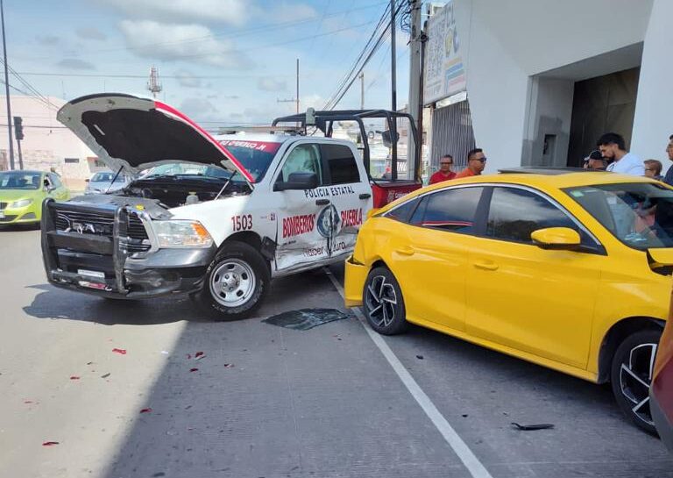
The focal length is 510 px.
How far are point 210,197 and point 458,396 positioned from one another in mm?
3524

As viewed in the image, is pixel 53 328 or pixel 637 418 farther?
pixel 53 328

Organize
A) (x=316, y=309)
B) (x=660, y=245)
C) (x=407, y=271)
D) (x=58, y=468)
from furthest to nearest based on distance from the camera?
(x=316, y=309)
(x=407, y=271)
(x=660, y=245)
(x=58, y=468)

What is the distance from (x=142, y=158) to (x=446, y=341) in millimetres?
4372

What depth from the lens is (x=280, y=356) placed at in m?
4.63

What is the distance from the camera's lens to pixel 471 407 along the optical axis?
12.1 ft

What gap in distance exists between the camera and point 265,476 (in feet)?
9.40

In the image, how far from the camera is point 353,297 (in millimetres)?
5652

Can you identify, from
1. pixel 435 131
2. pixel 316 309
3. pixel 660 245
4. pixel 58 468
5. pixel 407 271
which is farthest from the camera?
pixel 435 131

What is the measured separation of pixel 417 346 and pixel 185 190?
3.34m

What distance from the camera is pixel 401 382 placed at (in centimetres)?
409

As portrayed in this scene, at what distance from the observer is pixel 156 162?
6.57 m

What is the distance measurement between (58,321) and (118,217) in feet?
5.14

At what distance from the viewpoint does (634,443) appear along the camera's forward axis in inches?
126

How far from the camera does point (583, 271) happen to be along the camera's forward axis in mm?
3473

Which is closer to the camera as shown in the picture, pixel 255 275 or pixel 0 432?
pixel 0 432

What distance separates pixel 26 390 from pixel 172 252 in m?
1.69

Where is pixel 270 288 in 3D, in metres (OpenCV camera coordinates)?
(-0.83, 0.63, 6.43)

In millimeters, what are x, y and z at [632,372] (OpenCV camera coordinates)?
(1879, 846, 3256)

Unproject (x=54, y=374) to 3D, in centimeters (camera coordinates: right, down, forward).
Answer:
(-231, 111, 420)

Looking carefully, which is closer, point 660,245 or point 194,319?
point 660,245

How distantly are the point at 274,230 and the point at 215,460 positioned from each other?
128 inches

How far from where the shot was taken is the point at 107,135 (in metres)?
6.13
